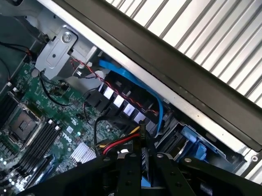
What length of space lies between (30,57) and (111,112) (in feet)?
0.76

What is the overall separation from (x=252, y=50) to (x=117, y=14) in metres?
0.28

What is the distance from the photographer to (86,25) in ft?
0.60

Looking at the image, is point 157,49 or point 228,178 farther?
point 157,49

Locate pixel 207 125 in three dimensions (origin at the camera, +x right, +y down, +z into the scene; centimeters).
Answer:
(7.3, 2.5, 15.5)

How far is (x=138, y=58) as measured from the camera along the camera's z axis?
6.66 inches

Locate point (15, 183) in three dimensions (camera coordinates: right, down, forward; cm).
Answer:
(-26.4, 19.3, 36.6)

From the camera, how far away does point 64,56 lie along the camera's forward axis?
0.868 feet

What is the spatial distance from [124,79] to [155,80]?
0.280 ft

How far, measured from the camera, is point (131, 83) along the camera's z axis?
0.24 metres

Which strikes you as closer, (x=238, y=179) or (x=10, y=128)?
(x=238, y=179)

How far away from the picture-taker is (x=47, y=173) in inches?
13.94

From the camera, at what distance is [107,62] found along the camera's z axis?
19.4 centimetres

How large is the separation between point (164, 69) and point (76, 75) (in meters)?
0.11

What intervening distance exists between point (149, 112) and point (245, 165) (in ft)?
0.41

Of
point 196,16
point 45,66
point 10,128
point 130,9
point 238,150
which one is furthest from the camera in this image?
point 10,128

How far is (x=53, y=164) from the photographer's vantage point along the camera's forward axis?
1.130 feet

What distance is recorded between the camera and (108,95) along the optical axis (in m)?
0.25

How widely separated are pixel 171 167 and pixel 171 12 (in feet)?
1.10

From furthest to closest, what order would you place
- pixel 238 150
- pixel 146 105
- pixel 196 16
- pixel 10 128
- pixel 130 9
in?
pixel 10 128, pixel 130 9, pixel 196 16, pixel 146 105, pixel 238 150

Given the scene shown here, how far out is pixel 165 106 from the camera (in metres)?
0.20

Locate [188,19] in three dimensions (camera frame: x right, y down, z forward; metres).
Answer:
(0.118, -0.164, 0.328)
